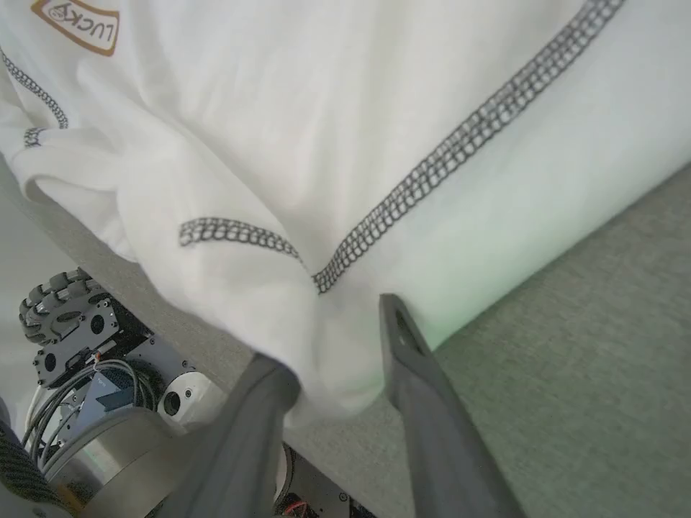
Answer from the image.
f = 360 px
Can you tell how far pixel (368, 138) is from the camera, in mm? Roughly 110mm
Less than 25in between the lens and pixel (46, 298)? Yes
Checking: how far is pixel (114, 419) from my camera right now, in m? Roughly 0.294m
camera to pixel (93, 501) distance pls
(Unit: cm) Roughly 24.7cm
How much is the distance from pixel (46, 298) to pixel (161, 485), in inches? Roughly 12.1in
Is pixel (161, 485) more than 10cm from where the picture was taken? Yes
